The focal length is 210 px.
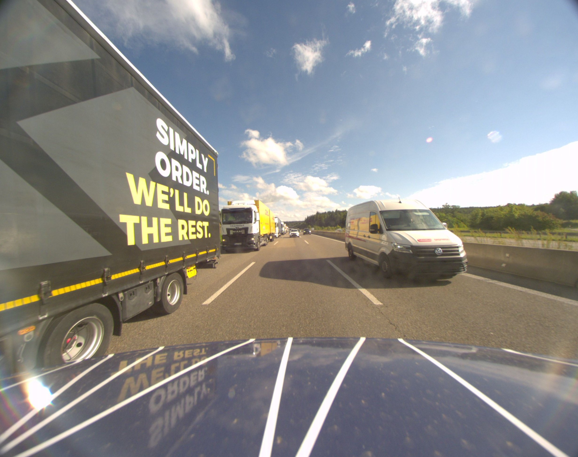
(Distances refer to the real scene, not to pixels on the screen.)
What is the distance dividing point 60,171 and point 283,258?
34.8ft

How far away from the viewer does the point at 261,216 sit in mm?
18137

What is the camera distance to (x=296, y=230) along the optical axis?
143 ft

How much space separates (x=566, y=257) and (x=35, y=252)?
9581mm

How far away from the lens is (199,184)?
538 centimetres

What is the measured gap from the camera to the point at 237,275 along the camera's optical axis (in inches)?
318

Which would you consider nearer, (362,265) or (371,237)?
(371,237)

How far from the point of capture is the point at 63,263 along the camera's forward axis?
210cm

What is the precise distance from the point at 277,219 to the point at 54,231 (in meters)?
40.2

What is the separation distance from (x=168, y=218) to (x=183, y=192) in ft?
2.87

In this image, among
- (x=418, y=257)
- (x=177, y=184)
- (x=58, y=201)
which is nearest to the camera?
(x=58, y=201)

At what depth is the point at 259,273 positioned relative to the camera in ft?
26.9

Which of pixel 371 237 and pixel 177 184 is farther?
pixel 371 237

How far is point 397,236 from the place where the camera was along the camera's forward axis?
23.3 ft

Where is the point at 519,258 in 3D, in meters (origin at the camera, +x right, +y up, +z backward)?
(6.77, -0.87, -6.23)

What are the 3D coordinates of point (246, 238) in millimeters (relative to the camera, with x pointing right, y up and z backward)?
(-2980, -705, -15191)

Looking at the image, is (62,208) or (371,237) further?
(371,237)

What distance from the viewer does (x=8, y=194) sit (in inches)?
66.9

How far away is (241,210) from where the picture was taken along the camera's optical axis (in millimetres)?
15210

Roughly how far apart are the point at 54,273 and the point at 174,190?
2.44 metres

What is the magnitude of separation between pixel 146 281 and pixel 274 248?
16040mm

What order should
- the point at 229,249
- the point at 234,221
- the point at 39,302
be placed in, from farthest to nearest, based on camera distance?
the point at 234,221
the point at 229,249
the point at 39,302

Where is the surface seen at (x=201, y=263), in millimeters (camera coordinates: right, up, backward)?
(-2112, -846, -5203)
